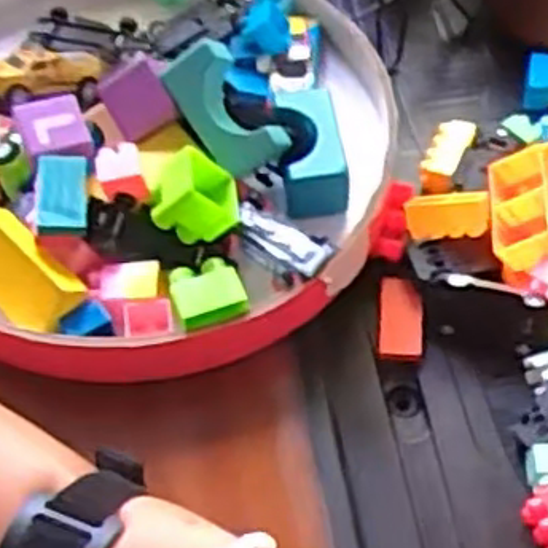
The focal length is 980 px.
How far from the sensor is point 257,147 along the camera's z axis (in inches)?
18.48

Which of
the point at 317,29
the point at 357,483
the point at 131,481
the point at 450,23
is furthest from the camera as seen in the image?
the point at 450,23

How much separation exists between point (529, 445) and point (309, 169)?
0.539ft

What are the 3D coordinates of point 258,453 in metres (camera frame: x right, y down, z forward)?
(-0.007, 0.081, 0.438)

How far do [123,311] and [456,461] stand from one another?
0.167 metres

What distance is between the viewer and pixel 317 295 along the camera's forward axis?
449mm

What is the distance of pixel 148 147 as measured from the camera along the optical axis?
0.474 m

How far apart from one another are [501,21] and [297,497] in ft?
1.061

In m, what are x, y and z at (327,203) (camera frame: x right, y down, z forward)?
(0.026, -0.034, 0.476)

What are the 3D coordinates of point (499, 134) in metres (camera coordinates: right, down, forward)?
(0.124, -0.077, 0.534)

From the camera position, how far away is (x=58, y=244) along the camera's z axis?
0.438 meters

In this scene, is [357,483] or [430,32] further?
[430,32]

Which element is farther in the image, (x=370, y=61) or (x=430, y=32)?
(x=430, y=32)

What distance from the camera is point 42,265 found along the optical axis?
434mm

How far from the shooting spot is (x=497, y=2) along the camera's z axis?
1.927 feet

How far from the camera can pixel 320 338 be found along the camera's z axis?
46.1 centimetres

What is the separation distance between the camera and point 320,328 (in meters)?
0.464

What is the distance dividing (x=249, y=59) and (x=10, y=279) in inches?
7.20

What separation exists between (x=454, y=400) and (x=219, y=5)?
0.248 metres

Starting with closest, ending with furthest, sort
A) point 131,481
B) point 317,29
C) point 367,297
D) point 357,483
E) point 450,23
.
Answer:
point 131,481, point 357,483, point 367,297, point 317,29, point 450,23

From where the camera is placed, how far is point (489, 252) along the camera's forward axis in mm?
483

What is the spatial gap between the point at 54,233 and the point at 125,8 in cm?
17.7

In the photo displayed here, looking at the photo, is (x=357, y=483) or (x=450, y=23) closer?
(x=357, y=483)
